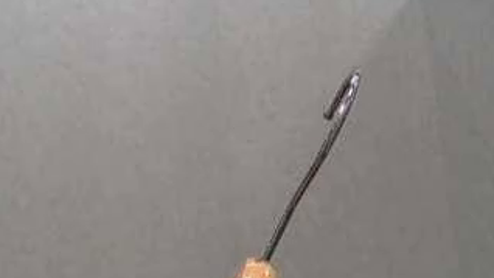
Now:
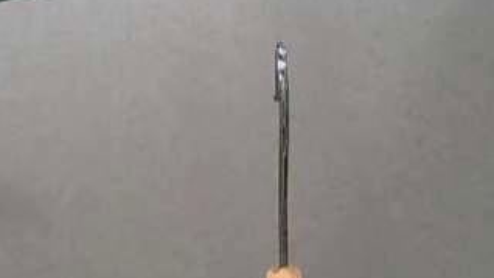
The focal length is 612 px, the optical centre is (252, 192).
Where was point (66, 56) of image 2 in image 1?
out of view
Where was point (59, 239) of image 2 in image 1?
out of view
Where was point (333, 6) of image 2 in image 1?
[233, 53]
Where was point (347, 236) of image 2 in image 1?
out of view
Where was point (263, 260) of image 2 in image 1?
out of view
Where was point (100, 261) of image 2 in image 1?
out of view
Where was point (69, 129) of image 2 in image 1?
out of view
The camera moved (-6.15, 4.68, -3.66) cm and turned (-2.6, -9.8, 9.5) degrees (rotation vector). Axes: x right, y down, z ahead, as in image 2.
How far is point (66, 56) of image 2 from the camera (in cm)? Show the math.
Same point in image 1: out of view, so can't triangulate
Depth by eye ≈ 172.3 cm
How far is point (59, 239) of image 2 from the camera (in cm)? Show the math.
Same point in image 1: out of view, so can't triangulate
Depth by eye ≈ 162.2 cm
